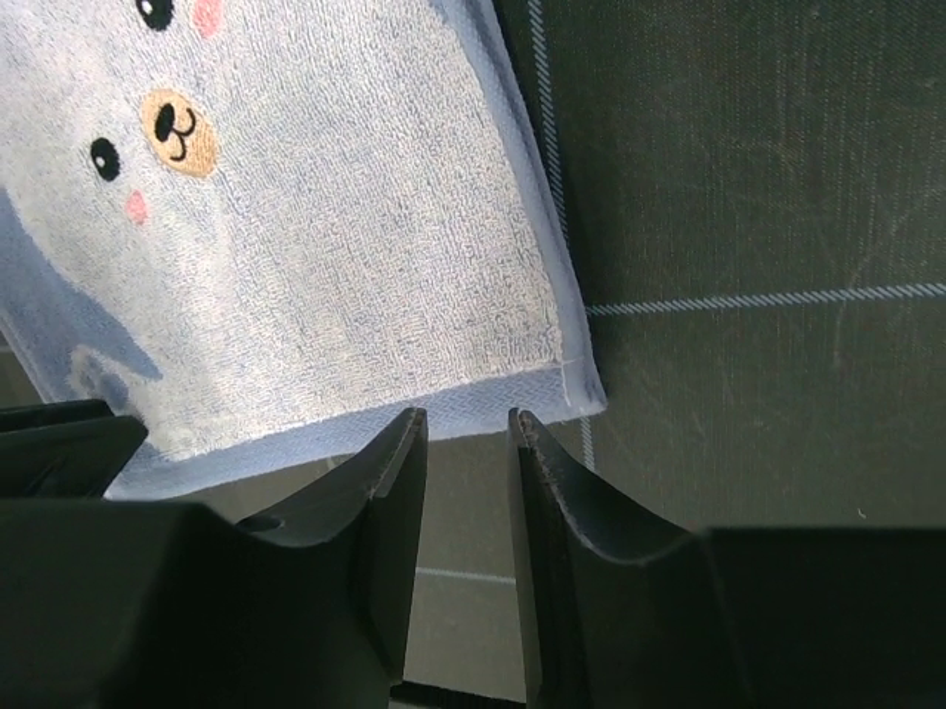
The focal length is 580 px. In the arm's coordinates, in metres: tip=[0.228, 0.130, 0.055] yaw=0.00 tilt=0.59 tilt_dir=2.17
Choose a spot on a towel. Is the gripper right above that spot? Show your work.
Towel: pixel (281, 235)
Going straight down, the gripper lands at: (512, 364)
Error right in the picture ≈ -0.077 m
Error up in the picture ≈ 0.037 m
Picture right, in the arm's axes = (cos(yaw), sin(yaw)) = (cos(0.00), sin(0.00)) = (1.000, 0.000)
Picture up, in the arm's axes = (-sin(yaw), cos(yaw)) = (0.000, 1.000)
Move = error right * picture right + error up * picture up = -0.077 * (1.000, 0.000) + 0.037 * (0.000, 1.000) = (-0.077, 0.037) m
New position = tip + move = (0.228, 0.130) + (-0.077, 0.037) = (0.151, 0.167) m
Distance to move = sqrt((-0.077)^2 + 0.037^2) = 0.085 m
Lined up (within 0.02 m)? 0.085 >= 0.02, so no
